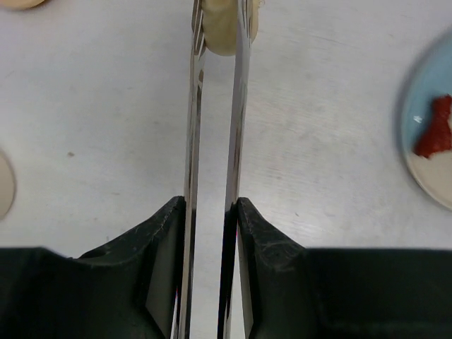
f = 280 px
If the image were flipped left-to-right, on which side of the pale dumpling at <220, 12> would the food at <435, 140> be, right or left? Left.
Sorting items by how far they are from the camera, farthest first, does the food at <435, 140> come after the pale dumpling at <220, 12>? No.
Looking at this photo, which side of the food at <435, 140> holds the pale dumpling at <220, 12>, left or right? Left.
